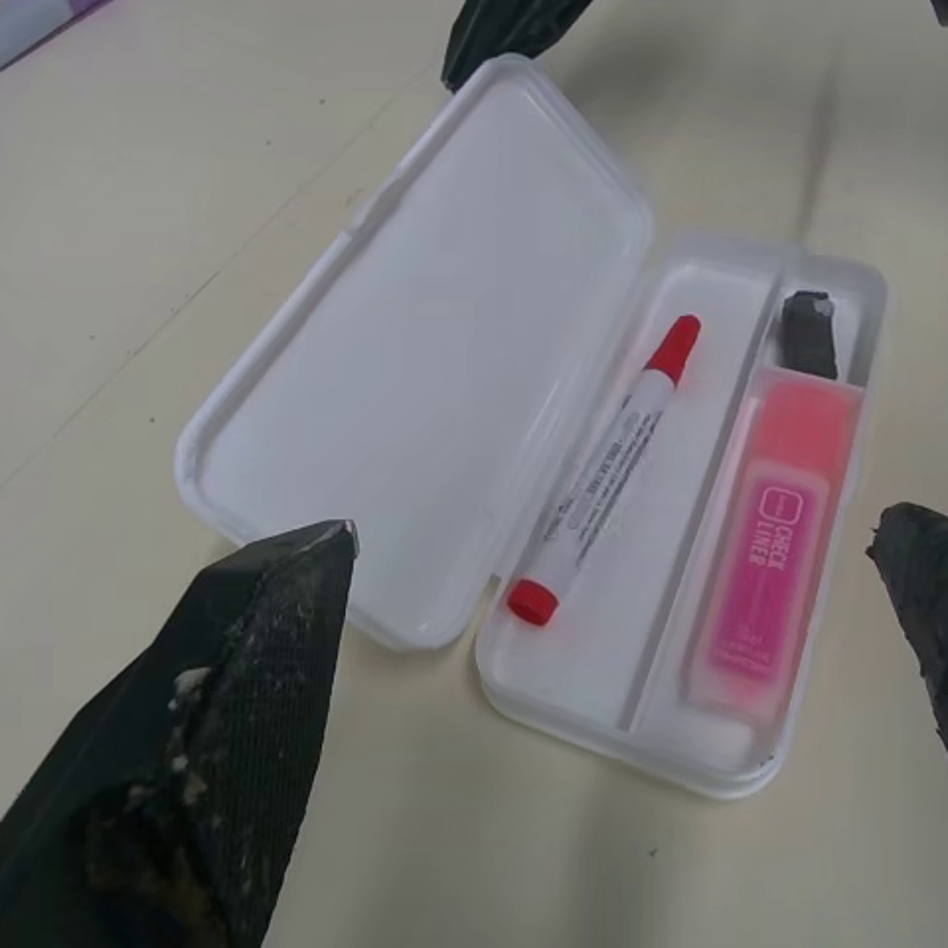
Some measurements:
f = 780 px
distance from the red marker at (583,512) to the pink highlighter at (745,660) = 2.5 in
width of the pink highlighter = 1.2 in
